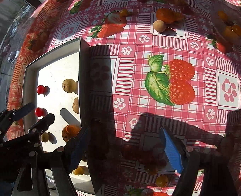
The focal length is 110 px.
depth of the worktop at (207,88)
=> ~13.8 cm
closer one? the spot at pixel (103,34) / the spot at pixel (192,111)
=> the spot at pixel (192,111)
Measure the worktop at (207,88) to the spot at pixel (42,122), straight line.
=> ~26.3 cm
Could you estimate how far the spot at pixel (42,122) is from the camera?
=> ~12.6 cm
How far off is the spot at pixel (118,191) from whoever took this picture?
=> ~15.7 cm
